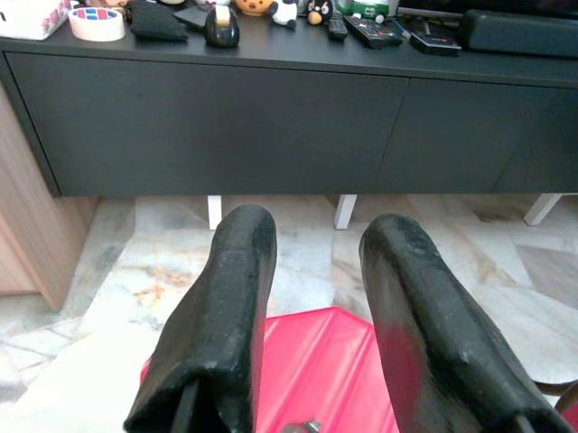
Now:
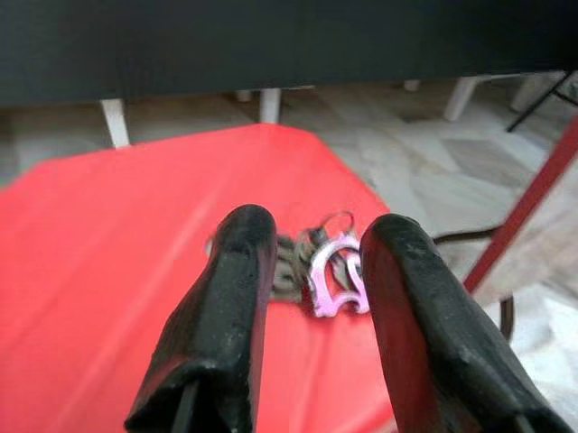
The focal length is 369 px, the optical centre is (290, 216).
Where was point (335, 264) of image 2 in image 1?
out of view
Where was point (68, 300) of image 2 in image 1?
out of view
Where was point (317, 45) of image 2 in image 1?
[398, 163]
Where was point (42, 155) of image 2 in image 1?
[153, 219]
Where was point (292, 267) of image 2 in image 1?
out of view
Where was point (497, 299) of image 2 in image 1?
out of view
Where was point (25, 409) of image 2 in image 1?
out of view
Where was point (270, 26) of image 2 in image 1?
[357, 148]
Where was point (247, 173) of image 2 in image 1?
[311, 363]
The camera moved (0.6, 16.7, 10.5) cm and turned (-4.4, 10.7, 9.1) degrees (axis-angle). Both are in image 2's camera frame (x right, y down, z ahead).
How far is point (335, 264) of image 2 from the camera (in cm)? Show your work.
Same point in image 1: out of view, so can't triangulate
Estimated depth: about 23.9 cm
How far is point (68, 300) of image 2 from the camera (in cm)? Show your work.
Same point in image 1: out of view, so can't triangulate
Estimated depth: about 20.8 cm
